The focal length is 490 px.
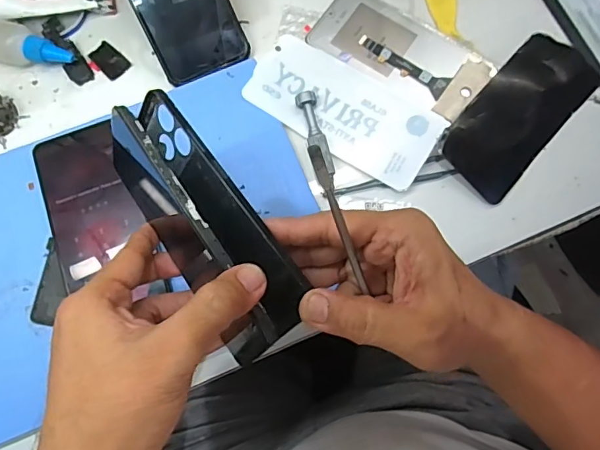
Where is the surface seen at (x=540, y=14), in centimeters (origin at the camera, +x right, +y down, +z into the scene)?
(22.5, -19.8, 44.1)

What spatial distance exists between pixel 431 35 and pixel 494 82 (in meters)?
0.068

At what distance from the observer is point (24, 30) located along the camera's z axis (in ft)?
1.390

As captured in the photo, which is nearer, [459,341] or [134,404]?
[134,404]

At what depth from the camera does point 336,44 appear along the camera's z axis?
0.423 metres

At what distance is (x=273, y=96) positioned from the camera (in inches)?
16.49

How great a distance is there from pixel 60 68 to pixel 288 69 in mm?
208

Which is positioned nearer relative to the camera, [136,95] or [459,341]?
[459,341]

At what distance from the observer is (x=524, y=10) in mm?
445

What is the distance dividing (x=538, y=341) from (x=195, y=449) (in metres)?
0.375

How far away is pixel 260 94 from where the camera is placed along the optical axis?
41.9cm

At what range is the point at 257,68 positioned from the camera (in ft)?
1.387

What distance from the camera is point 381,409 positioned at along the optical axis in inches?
19.28

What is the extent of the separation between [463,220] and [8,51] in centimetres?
41.4

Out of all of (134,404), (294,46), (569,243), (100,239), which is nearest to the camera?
(134,404)

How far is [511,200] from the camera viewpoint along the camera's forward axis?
1.318 ft

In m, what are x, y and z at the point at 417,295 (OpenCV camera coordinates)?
(0.063, 0.037, 0.261)

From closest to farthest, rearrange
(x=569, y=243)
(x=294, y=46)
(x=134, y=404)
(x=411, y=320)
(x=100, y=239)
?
1. (x=134, y=404)
2. (x=411, y=320)
3. (x=100, y=239)
4. (x=294, y=46)
5. (x=569, y=243)

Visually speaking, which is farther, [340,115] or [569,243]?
[569,243]

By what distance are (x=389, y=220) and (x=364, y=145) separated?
152mm

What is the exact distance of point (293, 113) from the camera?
417mm

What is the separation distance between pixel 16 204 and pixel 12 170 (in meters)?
0.029

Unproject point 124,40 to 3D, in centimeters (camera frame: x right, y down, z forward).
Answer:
(-16.2, -17.1, 44.4)
